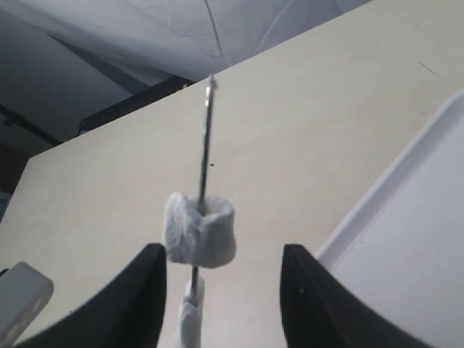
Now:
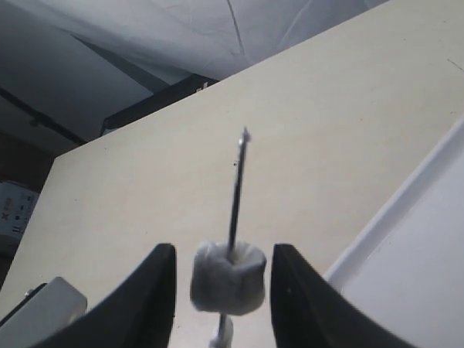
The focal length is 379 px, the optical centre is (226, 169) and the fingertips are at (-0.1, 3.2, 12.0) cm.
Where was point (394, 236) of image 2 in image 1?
[365, 235]
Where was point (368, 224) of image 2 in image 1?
[342, 222]
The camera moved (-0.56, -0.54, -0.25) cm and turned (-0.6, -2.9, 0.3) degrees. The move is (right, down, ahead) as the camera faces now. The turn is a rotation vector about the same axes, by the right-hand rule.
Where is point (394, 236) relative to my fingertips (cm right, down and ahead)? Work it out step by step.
Same point in image 1: (365, 235)
Lens distortion: small
With the camera's turn undone = (365, 235) rotated by (0.6, 2.9, -0.3) degrees = (387, 231)
Parallax in x = 387 − 394 = -7 px, too small to triangulate
Estimated depth ≈ 33.5 cm
Right of the camera ≈ 14.7 cm
Down from the camera ≈ 5.8 cm
Offset = (right, down, depth) − fingertips = (14.7, 5.8, 33.5) − (-0.1, 3.2, 12.0) = (14.8, 2.6, 21.5) cm
Would the fingertips close on that exact spot? no
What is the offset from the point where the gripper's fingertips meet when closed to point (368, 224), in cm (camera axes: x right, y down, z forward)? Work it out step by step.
Same point in image 1: (342, 222)
Lens distortion: small
With the camera's turn undone = (342, 222) rotated by (0.6, 2.9, -0.3) degrees = (363, 218)
Parallax in y = 218 − 224 = -6 px, too small to triangulate
Estimated depth ≈ 34.7 cm
Right of the camera = (x − centre x) × depth ÷ focal length = (368 − 226) × 34.7 ÷ 379 = 13.0 cm
Down from the camera = (y − centre y) × depth ÷ focal length = (224 − 169) × 34.7 ÷ 379 = 5.0 cm
Offset = (right, down, depth) − fingertips = (13.0, 5.0, 34.7) − (-0.1, 3.2, 12.0) = (13.1, 1.8, 22.7) cm
Would the fingertips close on that exact spot? no
